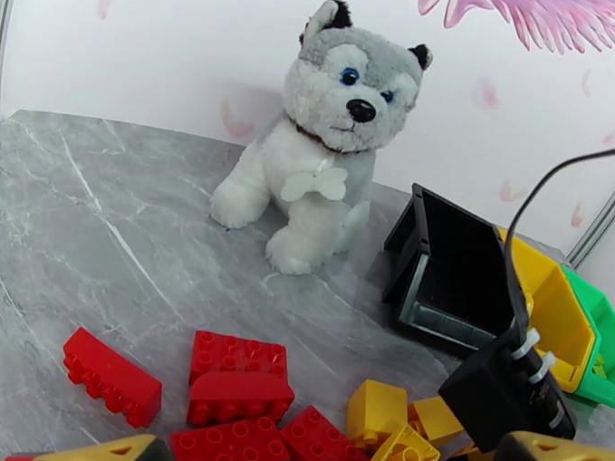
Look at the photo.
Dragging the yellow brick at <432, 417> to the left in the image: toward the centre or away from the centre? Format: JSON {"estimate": "toward the centre"}
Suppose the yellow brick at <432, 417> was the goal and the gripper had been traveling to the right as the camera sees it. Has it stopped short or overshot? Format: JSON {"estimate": "stopped short"}
